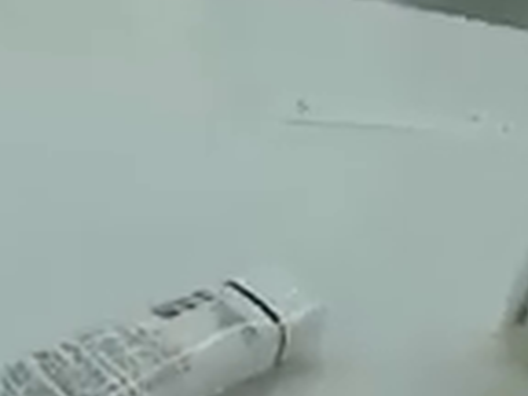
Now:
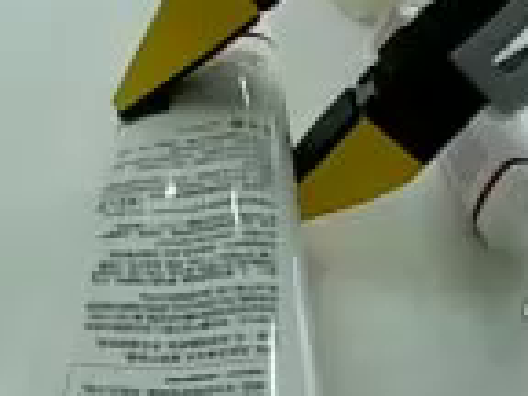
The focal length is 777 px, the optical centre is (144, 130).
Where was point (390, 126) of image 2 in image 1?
out of view
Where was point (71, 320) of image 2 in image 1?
out of view
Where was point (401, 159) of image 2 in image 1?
out of view
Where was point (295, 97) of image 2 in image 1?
out of view
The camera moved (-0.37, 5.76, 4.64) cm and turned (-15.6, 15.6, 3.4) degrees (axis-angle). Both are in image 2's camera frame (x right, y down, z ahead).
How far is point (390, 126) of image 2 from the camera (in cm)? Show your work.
Same point in image 1: out of view, so can't triangulate
Depth by eye ≈ 17.6 cm
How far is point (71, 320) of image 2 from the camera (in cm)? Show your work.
Same point in image 1: out of view, so can't triangulate
Depth by eye ≈ 14.1 cm
